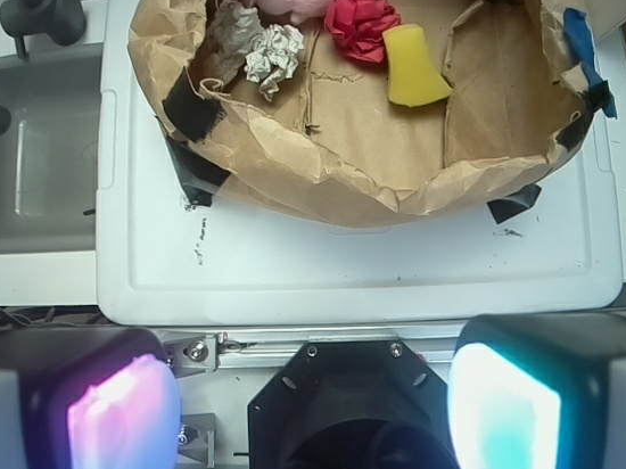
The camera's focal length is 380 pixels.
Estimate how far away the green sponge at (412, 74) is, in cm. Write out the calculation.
True size ≈ 5.6 cm
Opposite edges: (395, 28), (424, 104)
Size in pixels = √((424 − 395)² + (104 − 28)²) = 81 px
Depth = focal length × true size / size in pixels = 380 × 5.6 / 81 = 26.3 cm
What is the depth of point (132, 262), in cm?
29.4
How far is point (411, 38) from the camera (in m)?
0.253
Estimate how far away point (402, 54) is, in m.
0.256
